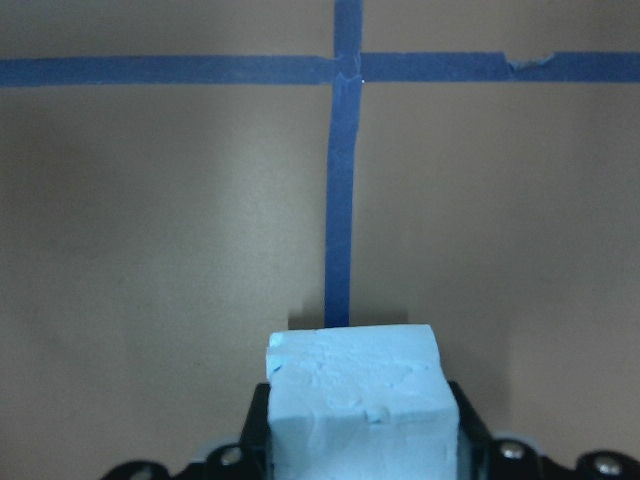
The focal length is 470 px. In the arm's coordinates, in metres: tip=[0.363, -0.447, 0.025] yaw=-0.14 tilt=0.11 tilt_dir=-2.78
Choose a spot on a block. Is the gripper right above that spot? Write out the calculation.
Block: at (363, 407)
Where the gripper would land: (356, 407)
Gap right in the image: about 0.002 m
Gap up in the image: about 0.012 m
Image right, in the arm's axes = (cos(yaw), sin(yaw)) = (cos(-0.14), sin(-0.14)) = (0.990, -0.140)
Image up, in the arm's axes = (-sin(yaw), cos(yaw)) = (0.140, 0.990)
Move = gap right * image right + gap up * image up = 0.002 * (0.990, -0.140) + 0.012 * (0.140, 0.990) = (0.004, 0.012) m
Goal = tip + move = (0.363, -0.447) + (0.004, 0.012) = (0.367, -0.435) m
Length of the move = sqrt(0.004^2 + 0.012^2) = 0.013 m
Lined up (within 0.02 m)? 0.013 < 0.02, so yes
